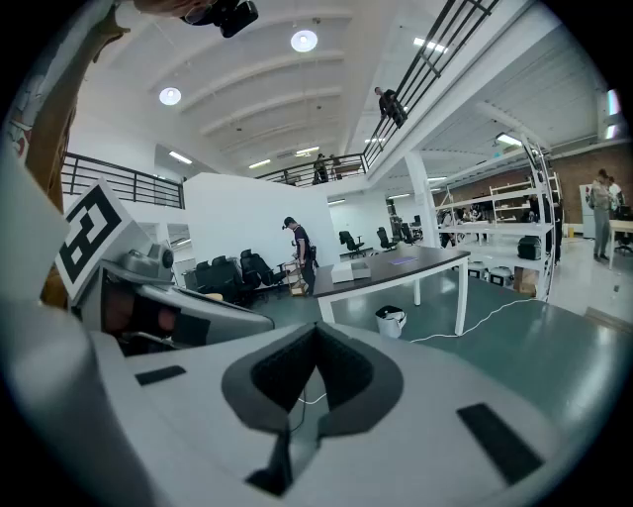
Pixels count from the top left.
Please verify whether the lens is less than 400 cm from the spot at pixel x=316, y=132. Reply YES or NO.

NO

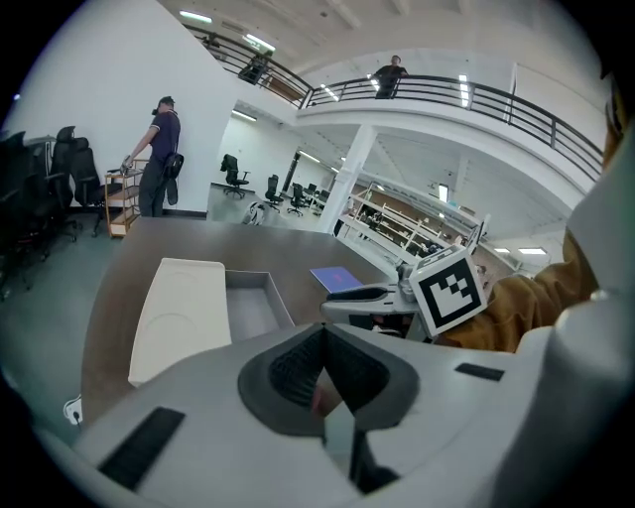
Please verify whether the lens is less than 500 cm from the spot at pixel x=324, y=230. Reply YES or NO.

YES

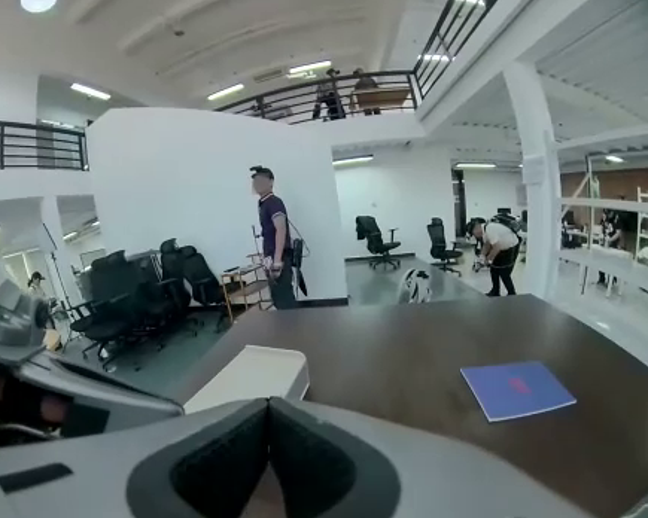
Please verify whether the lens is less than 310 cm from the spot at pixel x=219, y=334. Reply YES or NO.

YES

